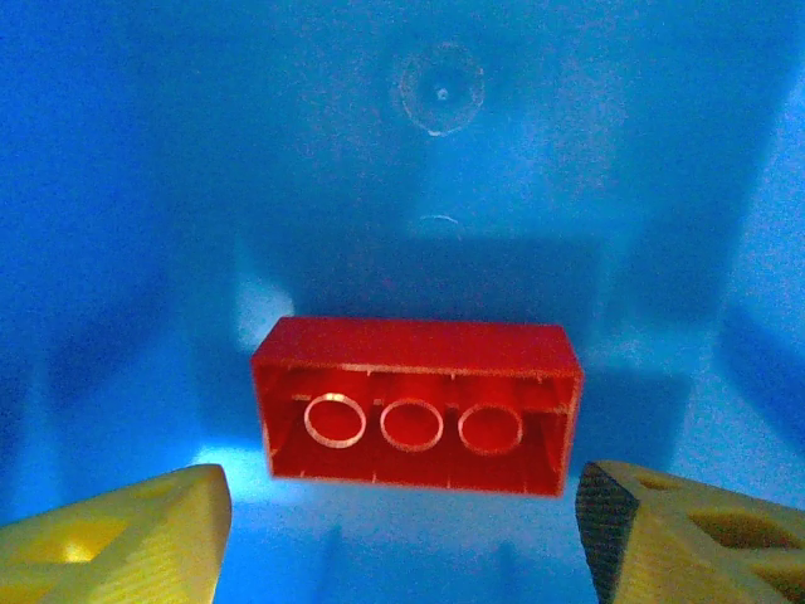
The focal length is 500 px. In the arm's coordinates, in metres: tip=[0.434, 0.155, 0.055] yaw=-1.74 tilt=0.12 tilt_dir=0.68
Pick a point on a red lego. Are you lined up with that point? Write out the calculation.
Red lego: at (414, 404)
Going straight down, the gripper lands at: (409, 446)
Gap right in the image ≈ 0.001 m
Gap up in the image ≈ 0.007 m
Image right, in the arm's axes = (cos(yaw), sin(yaw)) = (cos(-1.74), sin(-1.74)) = (-0.168, -0.986)
Image up, in the arm's axes = (-sin(yaw), cos(yaw)) = (0.986, -0.168)
Move = gap right * image right + gap up * image up = 0.001 * (-0.168, -0.986) + 0.007 * (0.986, -0.168) = (0.007, -0.002) m
New position = tip + move = (0.434, 0.155) + (0.007, -0.002) = (0.441, 0.153) m
Length of the move = sqrt(0.007^2 + (-0.002)^2) = 0.007 m
Lined up (within 0.02 m)? 0.007 < 0.02, so yes
